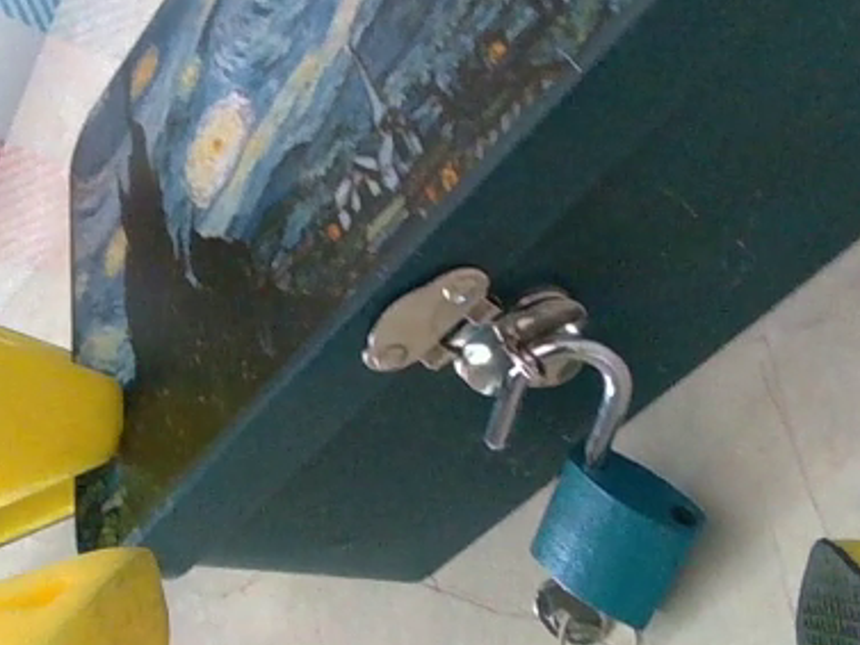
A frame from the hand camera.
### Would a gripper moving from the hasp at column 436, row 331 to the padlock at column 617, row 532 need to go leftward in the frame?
No.

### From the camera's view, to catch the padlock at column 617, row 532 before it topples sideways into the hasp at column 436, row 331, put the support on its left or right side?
Left.

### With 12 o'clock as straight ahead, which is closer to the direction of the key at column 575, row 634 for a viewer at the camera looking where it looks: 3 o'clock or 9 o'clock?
3 o'clock.

